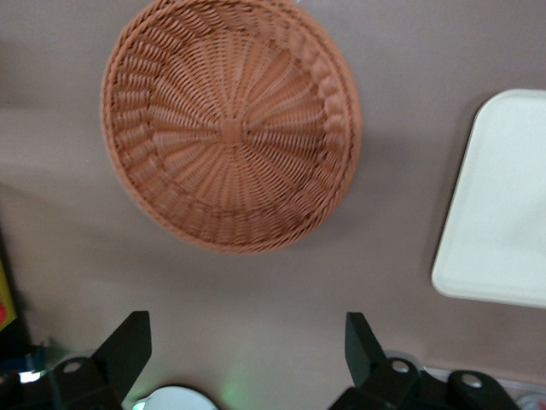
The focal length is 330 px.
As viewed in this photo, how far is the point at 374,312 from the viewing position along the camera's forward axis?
492mm

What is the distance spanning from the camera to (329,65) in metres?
0.318

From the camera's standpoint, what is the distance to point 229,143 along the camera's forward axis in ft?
1.339

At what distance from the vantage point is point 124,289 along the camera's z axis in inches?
21.33

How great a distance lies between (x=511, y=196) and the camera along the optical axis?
1.307 ft

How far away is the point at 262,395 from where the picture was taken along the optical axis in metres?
0.594

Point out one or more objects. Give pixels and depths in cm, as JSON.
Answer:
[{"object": "tray", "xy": [499, 206], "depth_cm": 40.5}]

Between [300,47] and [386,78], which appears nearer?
[300,47]

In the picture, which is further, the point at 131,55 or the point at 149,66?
the point at 149,66

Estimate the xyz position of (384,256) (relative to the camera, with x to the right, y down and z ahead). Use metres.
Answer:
(0.150, 0.065, 0.455)

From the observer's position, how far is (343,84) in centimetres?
32.3

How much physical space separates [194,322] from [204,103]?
0.353 metres

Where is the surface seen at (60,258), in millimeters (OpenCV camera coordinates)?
(-349, 80, 535)

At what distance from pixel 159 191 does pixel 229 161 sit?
0.334 ft

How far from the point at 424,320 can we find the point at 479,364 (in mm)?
117

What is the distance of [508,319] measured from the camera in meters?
0.466

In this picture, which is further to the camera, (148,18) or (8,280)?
(8,280)

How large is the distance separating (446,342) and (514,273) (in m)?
0.142
